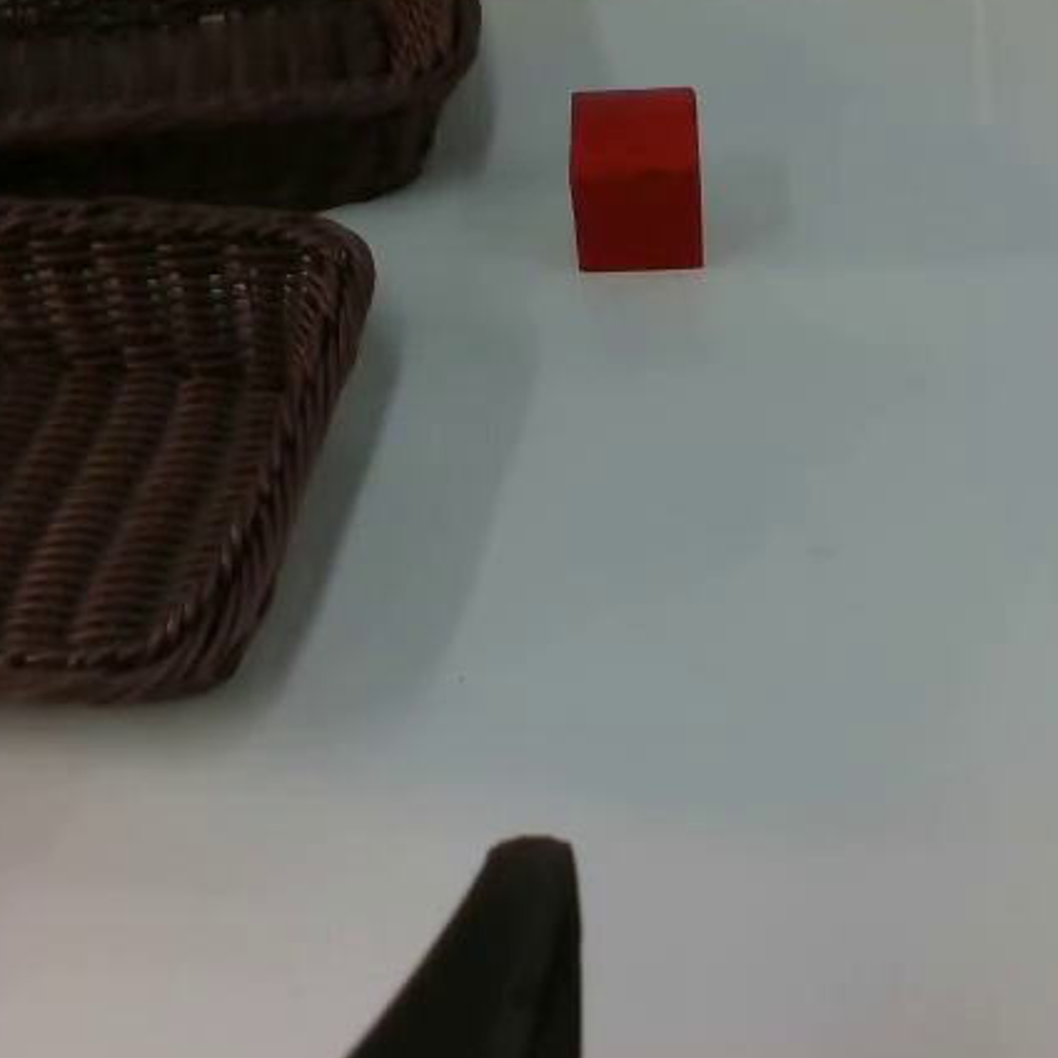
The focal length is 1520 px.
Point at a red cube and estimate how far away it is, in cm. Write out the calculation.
Pixel: (637, 178)
Edges: (636, 88), (636, 270)
Apparent size = 270 - 88 = 182 px
Real size ≈ 6.8 cm
Distance = focal length * real size / apparent size = 1520 * 6.8 / 182 = 56.8 cm
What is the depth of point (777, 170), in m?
0.63
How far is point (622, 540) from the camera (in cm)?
50.6
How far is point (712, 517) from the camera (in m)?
0.51
